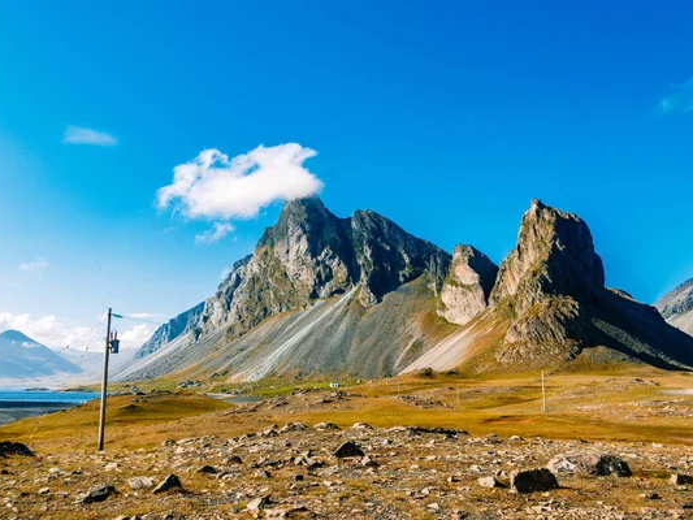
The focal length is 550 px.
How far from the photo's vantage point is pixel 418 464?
92.7ft

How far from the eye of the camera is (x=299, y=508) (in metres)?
18.2

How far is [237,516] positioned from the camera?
58.4ft

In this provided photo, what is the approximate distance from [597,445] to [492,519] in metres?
31.3

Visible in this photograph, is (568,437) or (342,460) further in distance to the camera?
(568,437)

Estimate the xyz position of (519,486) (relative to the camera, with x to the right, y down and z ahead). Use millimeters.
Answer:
(6466, 8504, 20266)

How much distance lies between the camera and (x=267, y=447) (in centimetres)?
3699

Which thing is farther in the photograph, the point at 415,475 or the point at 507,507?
the point at 415,475

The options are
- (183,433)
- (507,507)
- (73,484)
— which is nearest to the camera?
(507,507)

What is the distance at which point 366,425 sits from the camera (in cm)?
5189

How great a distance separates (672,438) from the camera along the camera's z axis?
55.9m

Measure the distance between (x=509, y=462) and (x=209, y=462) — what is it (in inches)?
667

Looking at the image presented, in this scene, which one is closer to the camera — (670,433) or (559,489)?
(559,489)

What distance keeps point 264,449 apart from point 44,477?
13.0 meters

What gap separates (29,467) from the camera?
33905 millimetres

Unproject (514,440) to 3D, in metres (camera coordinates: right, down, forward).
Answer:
(13.39, 14.42, 43.28)

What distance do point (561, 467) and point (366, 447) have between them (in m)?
12.9

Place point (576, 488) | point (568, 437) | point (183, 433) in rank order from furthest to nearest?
point (183, 433) > point (568, 437) > point (576, 488)

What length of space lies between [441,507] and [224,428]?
64183 mm

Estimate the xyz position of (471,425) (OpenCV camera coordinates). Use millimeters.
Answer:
(17801, 23719, 77409)

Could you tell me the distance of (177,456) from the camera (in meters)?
36.0

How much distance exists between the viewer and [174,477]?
2326 centimetres

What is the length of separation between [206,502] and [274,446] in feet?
58.0
